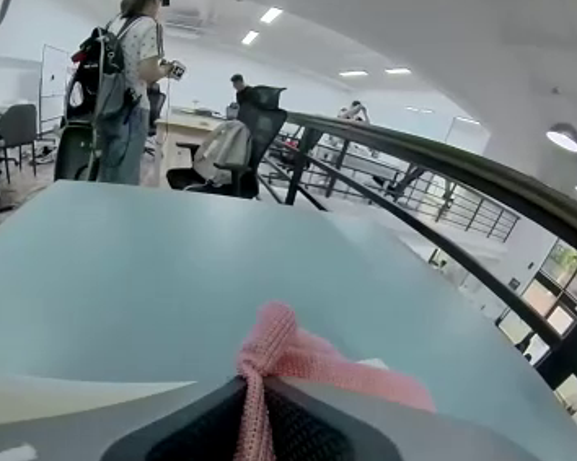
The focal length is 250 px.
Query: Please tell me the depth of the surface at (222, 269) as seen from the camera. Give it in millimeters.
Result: 292 millimeters
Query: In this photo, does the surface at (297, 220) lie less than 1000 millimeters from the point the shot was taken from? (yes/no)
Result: yes
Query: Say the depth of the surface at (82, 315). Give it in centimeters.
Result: 16 centimeters
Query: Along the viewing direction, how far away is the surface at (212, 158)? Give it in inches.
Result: 59 inches
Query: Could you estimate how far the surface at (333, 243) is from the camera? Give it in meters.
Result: 0.47 meters
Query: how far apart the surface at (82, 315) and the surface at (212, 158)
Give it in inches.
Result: 57 inches
